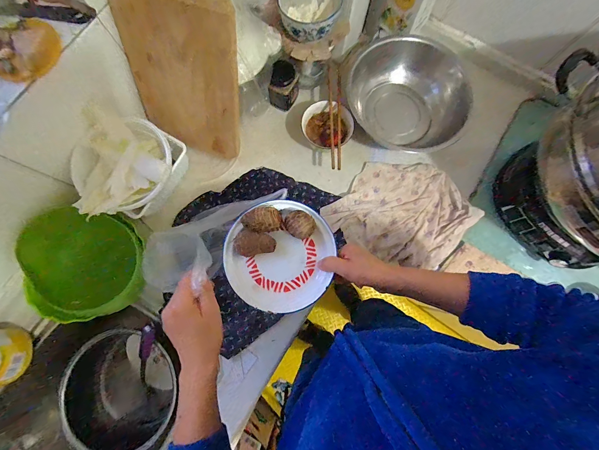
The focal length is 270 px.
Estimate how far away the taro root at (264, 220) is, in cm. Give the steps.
Opposite edges: (240, 221), (282, 218)
Real span ≈ 6.3 cm
Span in pixels = √((282 − 240)² + (221 − 218)²) = 42 px
Depth = focal length × real span / span in pixels = 270 × 6.3 / 42 = 40.5 cm
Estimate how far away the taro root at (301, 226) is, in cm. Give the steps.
Opposite edges: (283, 225), (316, 225)
Real span ≈ 4.8 cm
Span in pixels = 316 − 283 = 33 px
Depth = focal length × real span / span in pixels = 270 × 4.8 / 33 = 39.3 cm
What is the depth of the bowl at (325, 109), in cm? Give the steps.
Opposite edges: (301, 124), (354, 124)
Real span ≈ 11.6 cm
Span in pixels = 354 − 301 = 53 px
Depth = focal length × real span / span in pixels = 270 × 11.6 / 53 = 59.1 cm
